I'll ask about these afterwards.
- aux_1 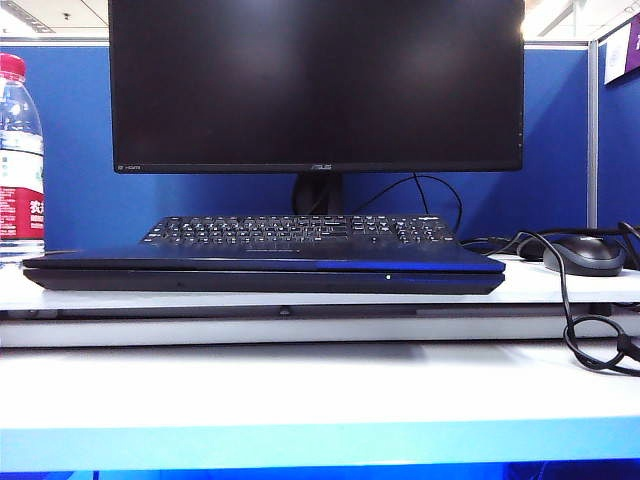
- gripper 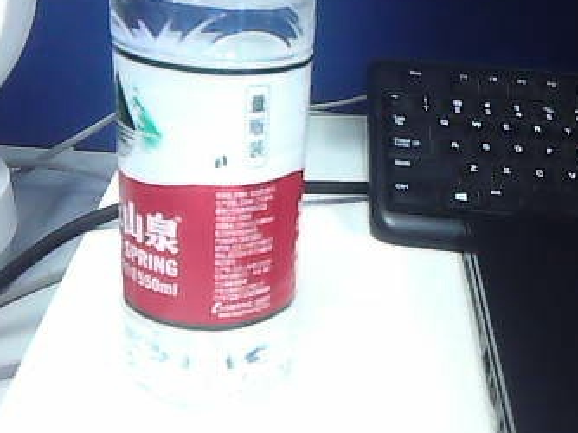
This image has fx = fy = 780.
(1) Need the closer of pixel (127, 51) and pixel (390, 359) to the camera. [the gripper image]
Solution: Pixel (127, 51)
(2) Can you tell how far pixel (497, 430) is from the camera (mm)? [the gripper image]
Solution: 274 millimetres
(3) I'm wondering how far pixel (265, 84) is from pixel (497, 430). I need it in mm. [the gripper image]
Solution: 145 millimetres
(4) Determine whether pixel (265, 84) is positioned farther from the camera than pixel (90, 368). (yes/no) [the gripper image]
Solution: No
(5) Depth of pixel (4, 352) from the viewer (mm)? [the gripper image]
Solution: 399 millimetres
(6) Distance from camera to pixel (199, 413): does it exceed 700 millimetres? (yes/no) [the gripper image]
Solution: No
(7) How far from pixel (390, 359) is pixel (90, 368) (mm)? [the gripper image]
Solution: 114 millimetres
